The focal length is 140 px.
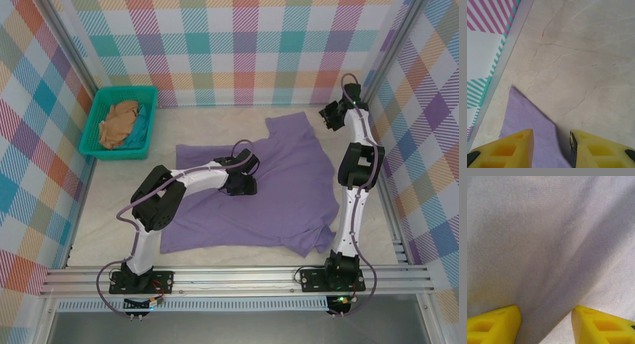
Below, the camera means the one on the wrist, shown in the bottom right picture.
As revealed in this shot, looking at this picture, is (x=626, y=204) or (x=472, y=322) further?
(x=626, y=204)

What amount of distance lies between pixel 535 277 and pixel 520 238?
0.026m

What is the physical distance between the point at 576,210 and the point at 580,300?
6.3 cm

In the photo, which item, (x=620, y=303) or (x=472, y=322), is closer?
(x=472, y=322)

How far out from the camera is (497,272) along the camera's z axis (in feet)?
0.255

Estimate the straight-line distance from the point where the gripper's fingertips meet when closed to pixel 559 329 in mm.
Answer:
21

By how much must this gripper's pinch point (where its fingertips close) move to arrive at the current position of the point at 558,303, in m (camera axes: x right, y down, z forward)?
(0.010, -0.005, 0.004)

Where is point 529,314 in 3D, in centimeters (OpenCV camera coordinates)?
(-1.4, 3.6, 9.1)

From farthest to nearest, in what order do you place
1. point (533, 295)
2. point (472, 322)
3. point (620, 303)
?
1. point (620, 303)
2. point (533, 295)
3. point (472, 322)

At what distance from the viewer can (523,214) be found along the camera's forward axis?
7.7 centimetres

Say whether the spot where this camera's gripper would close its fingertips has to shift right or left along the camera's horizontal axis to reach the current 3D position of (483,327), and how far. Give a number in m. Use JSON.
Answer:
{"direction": "left", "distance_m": 0.030}

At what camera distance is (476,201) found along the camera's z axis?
68 millimetres

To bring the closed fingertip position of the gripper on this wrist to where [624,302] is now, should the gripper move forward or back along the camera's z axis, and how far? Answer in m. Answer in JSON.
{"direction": "forward", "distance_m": 0.026}

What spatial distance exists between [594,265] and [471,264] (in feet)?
0.264

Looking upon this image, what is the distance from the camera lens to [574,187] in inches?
3.33

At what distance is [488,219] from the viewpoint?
0.072 metres

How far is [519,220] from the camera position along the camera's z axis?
77mm

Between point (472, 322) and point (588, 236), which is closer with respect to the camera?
point (472, 322)

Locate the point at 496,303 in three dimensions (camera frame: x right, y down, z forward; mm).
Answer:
(-33, 26, 81)

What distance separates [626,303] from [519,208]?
114 millimetres

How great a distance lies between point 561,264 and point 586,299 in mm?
36

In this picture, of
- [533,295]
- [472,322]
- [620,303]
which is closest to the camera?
[472,322]

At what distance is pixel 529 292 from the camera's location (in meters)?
0.087

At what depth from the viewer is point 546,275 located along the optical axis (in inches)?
3.50

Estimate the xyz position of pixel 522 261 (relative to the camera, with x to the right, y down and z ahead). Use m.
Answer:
(-0.017, 0.001, 0.082)

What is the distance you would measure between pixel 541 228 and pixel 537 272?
1.08 inches

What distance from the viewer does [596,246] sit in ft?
0.322
